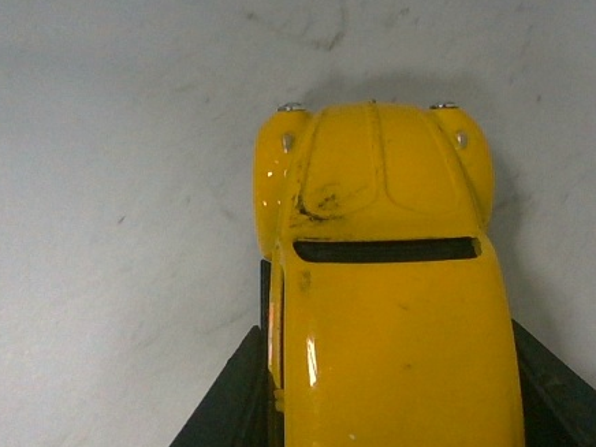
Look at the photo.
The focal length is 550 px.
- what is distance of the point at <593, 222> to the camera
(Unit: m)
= 0.116
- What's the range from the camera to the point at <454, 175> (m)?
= 0.093
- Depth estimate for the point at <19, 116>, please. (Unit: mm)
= 132
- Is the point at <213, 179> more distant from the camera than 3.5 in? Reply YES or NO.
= YES
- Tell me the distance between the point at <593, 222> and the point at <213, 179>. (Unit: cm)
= 8.4
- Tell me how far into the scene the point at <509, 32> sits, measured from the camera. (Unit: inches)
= 5.1
